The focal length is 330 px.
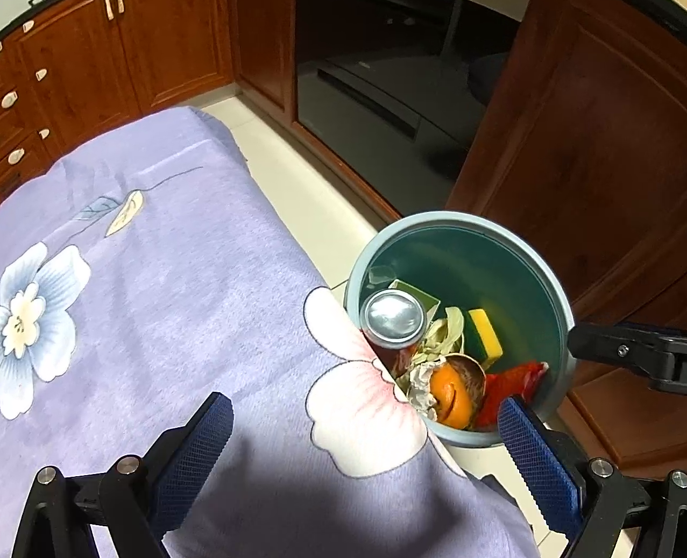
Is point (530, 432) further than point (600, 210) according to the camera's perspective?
No

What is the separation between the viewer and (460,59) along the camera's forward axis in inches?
15.74

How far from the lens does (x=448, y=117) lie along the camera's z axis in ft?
1.60

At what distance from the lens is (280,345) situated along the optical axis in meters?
0.19

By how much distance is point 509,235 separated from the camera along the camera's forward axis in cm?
32.3

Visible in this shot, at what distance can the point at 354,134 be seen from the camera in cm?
74.1

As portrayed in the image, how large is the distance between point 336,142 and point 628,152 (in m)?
0.70

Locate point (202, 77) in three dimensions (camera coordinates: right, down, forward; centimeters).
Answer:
(-57.4, -81.6, 106.4)

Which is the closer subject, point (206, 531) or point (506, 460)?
point (206, 531)

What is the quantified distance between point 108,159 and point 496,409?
1.635 ft

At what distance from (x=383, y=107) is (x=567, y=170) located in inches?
15.32

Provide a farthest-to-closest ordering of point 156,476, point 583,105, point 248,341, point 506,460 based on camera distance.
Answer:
1. point 506,460
2. point 583,105
3. point 248,341
4. point 156,476

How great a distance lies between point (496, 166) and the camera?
45.8cm

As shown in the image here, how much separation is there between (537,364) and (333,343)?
23.1cm

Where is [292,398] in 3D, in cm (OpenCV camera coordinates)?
(-2.9, 6.6, 17.3)

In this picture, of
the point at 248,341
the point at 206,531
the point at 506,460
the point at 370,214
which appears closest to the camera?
the point at 206,531

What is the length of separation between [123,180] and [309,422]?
28.0 cm

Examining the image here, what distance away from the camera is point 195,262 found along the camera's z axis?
21.5cm

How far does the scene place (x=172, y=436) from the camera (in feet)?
0.26

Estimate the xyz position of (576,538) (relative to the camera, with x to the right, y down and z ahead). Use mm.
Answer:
(45, 49, 36)

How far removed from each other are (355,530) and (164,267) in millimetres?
207

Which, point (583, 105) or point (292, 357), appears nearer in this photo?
point (292, 357)

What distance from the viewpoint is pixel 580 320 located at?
0.44 metres
